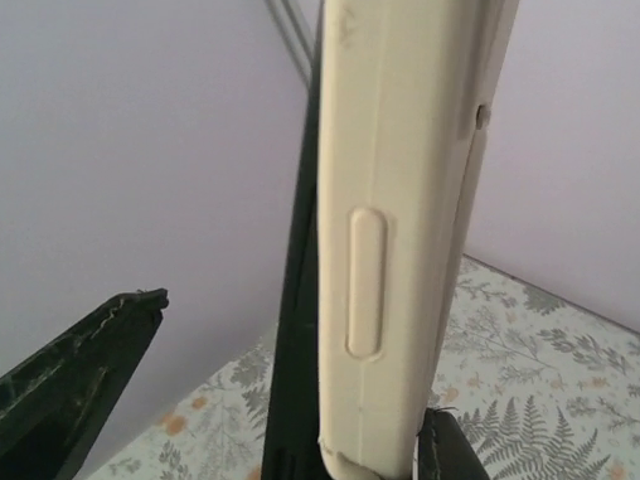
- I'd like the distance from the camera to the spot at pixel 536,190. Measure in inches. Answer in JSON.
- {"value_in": 20.8}
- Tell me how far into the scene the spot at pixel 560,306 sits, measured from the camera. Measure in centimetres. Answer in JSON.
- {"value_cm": 59.6}
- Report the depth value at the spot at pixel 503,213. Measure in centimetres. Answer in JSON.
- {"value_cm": 60.4}
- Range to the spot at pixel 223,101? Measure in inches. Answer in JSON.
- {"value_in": 28.4}
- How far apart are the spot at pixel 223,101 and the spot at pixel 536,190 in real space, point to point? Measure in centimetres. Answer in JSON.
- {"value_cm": 41.2}
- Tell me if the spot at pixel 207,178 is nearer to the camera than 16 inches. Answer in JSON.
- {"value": false}
